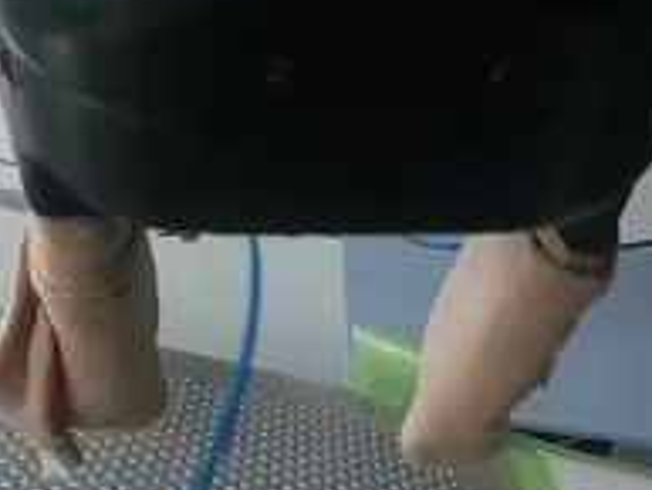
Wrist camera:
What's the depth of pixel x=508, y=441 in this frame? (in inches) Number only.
35.3
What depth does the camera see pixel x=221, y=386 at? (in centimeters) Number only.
85.1
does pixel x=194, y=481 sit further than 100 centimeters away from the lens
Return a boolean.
false
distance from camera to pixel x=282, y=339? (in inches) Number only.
51.5
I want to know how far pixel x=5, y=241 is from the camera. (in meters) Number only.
1.303
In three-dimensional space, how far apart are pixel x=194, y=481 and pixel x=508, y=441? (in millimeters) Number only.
324
